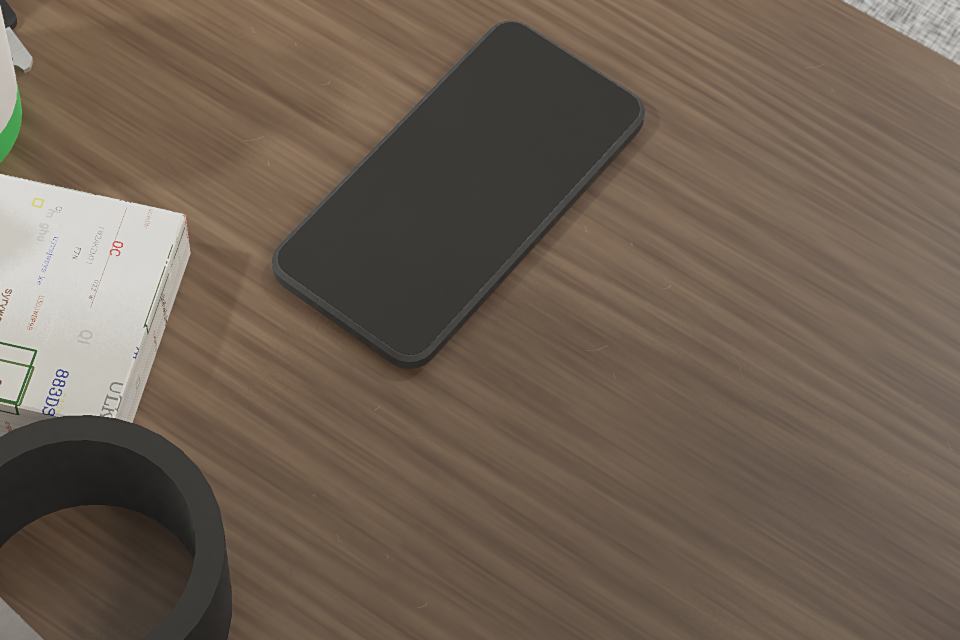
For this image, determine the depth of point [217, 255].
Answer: Maybe 87.1 centimetres.
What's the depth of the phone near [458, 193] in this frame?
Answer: That's 87.8 centimetres.
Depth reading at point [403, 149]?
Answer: The camera is 88.7 centimetres from point [403, 149].
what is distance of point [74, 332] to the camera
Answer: About 82.1 centimetres.
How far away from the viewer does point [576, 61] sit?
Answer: It's about 91.0 centimetres away.
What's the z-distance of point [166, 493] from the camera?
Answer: Close to 78.9 centimetres.
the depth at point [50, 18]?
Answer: About 92.0 centimetres.
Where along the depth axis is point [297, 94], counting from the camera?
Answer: Depth: 90.7 centimetres.
